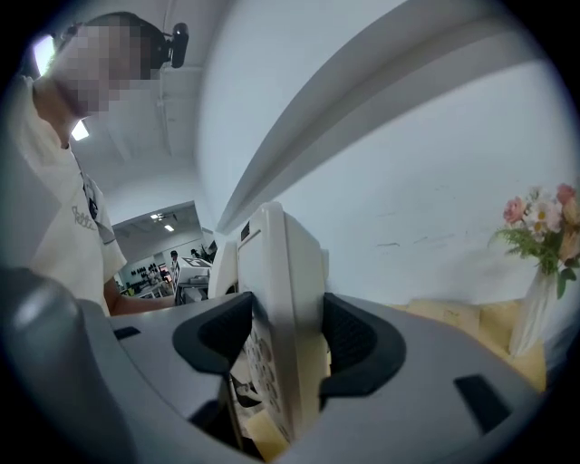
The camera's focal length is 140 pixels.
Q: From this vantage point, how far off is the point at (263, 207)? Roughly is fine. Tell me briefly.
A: 3 inches or so.
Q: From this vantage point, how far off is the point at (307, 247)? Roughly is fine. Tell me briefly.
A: 3 inches or so.
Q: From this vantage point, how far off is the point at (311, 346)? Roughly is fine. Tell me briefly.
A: 3 inches or so.
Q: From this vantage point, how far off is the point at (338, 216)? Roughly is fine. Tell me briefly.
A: 20 inches or so.
